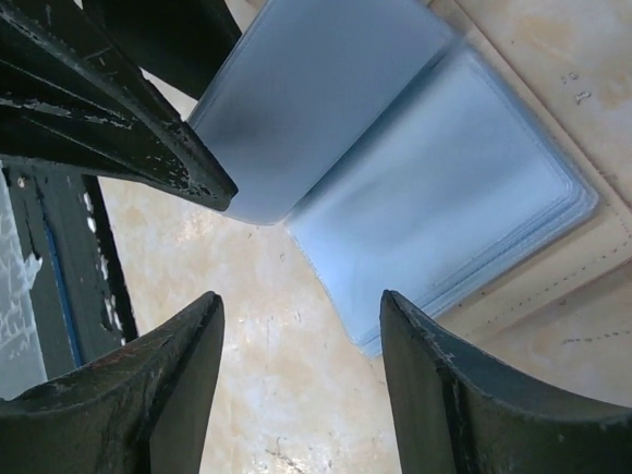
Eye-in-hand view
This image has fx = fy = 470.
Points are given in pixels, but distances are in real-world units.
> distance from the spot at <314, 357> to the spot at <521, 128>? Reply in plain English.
The 3D distance between the spot at <314, 357> and the spot at <521, 128> comes to 123 millimetres.
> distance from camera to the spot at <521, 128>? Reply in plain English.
The depth of the spot at <521, 128> is 140 millimetres.
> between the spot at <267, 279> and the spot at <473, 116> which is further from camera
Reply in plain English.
Comparing the spot at <267, 279> with the spot at <473, 116>, the object at greater depth is the spot at <267, 279>.
